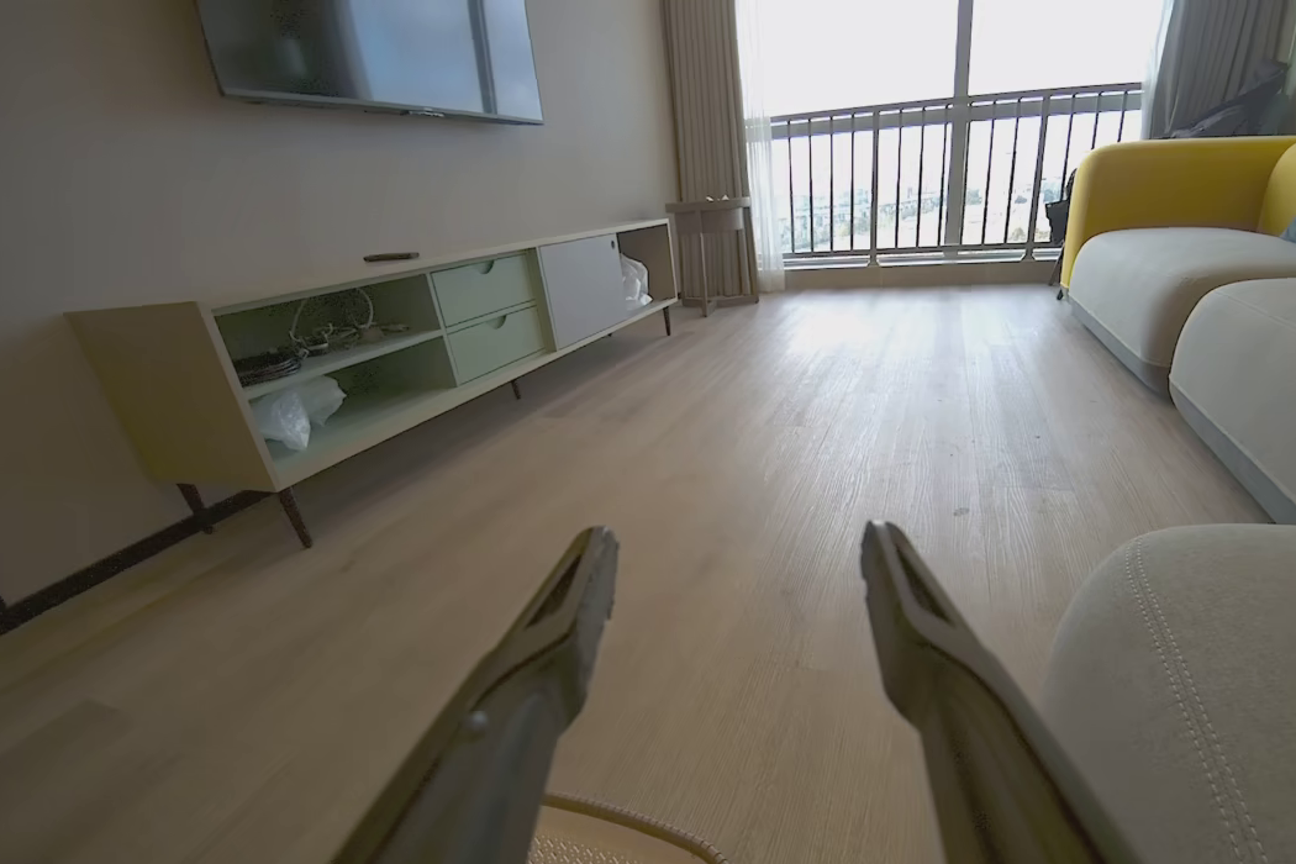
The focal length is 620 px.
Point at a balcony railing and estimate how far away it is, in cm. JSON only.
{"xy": [912, 177], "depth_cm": 347.1}
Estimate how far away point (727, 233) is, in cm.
335.1
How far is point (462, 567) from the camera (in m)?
1.148
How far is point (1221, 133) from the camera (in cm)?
260.3
